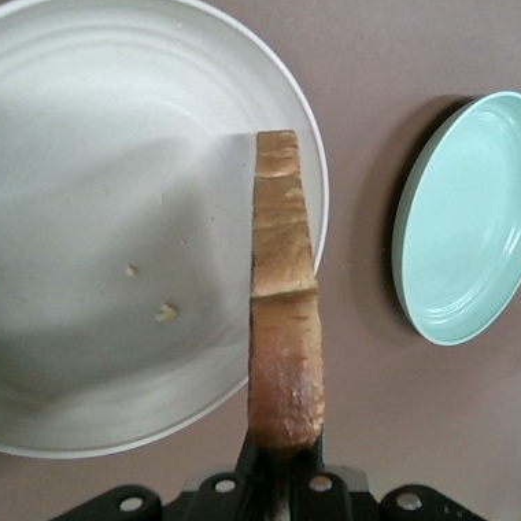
**Question:** Depth of the crusty brown bread slice from the viewer? Round it. Answer in a sentence.
**Answer:** I'd estimate 13 cm.

